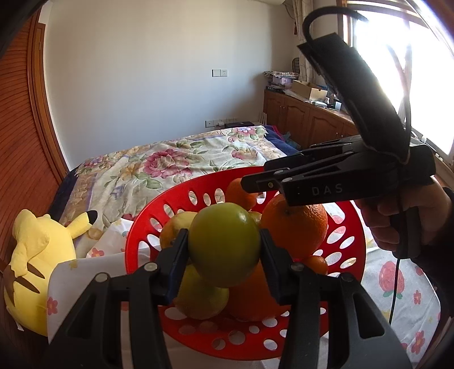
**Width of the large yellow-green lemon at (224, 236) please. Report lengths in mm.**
43 mm

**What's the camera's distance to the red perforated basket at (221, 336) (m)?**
0.107 m

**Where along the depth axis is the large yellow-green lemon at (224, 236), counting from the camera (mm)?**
93 mm

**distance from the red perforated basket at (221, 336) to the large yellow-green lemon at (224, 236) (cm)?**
9.8 cm

